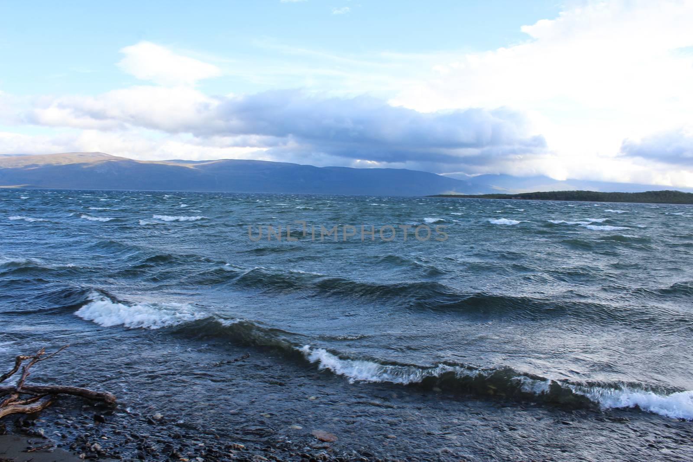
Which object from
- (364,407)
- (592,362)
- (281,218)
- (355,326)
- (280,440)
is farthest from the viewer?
(281,218)

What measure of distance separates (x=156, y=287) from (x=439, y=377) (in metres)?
9.22

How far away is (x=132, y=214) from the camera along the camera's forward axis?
44500 mm

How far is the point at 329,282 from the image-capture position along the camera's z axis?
44.7 ft

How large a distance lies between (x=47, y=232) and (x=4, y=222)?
10.1 meters

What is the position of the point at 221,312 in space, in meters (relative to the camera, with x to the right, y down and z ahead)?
(-2.82, 1.84, 10.27)

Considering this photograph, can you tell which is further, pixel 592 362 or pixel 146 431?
pixel 592 362

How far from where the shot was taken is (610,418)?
5.85m

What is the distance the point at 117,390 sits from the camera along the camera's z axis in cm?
611

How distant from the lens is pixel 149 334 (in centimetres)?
866

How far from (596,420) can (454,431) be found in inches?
77.7

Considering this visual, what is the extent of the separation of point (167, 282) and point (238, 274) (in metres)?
2.16

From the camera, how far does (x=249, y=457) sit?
4.61 meters

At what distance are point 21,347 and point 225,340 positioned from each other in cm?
334

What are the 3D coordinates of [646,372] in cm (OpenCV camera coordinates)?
(480, 227, 725)

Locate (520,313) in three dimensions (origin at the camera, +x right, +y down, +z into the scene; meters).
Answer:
(4.17, 1.98, 10.87)

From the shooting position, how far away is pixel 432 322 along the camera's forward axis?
9.95 metres

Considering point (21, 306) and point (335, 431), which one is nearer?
point (335, 431)

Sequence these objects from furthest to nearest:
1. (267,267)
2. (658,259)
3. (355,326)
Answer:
(658,259) > (267,267) > (355,326)

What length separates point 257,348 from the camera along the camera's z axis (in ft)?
26.6

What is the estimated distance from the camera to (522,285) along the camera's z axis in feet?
45.6

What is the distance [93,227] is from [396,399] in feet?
100
